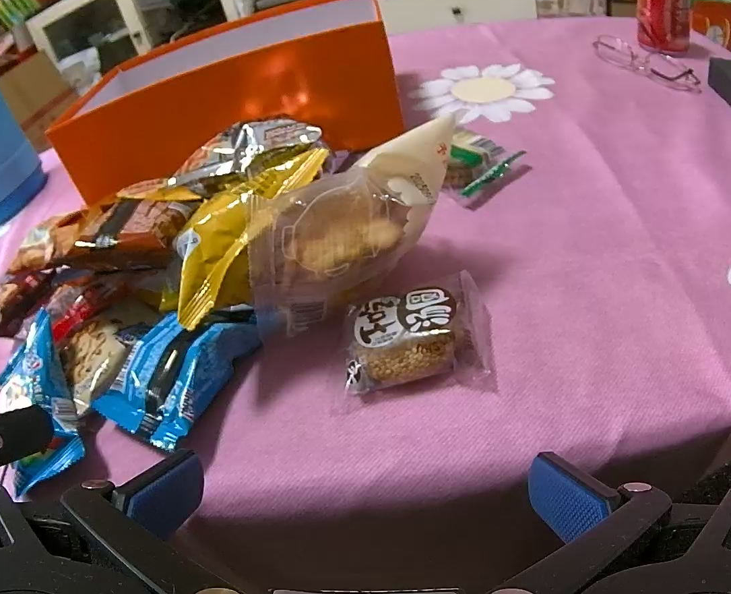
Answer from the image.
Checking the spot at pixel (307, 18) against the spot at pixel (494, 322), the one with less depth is the spot at pixel (494, 322).
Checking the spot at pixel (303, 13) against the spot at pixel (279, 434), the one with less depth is the spot at pixel (279, 434).
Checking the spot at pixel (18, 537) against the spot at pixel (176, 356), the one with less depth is the spot at pixel (18, 537).
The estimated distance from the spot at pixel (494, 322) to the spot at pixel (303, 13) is 382 millimetres.
